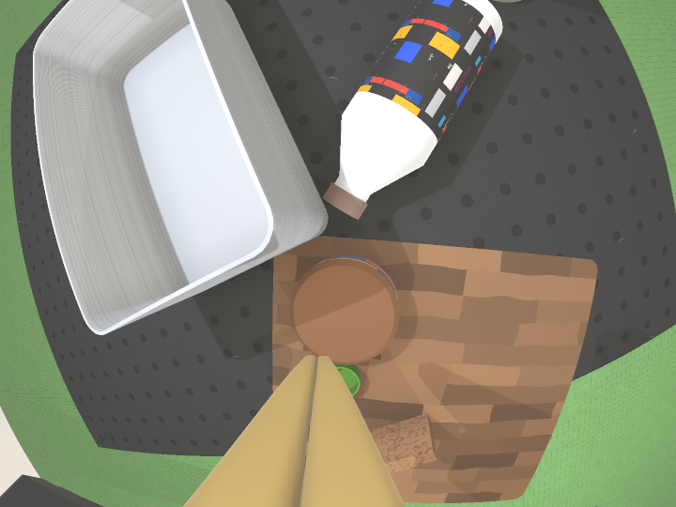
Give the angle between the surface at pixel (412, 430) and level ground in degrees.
90 deg.

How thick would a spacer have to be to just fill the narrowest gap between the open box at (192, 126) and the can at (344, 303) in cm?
2.0 centimeters.

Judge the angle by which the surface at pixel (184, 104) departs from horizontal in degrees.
0 deg.

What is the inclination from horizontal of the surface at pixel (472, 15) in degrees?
18 deg.

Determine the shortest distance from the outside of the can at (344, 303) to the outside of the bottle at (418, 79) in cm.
3.0 centimeters.

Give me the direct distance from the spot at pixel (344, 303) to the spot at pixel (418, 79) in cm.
16.4 centimeters.

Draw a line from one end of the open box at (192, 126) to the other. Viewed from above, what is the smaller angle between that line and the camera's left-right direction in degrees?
65 deg.

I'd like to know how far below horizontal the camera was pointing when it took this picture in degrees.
79 deg.

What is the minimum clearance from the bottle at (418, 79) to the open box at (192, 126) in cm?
0.7 centimeters.

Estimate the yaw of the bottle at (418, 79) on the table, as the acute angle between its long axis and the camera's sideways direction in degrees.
58 deg.

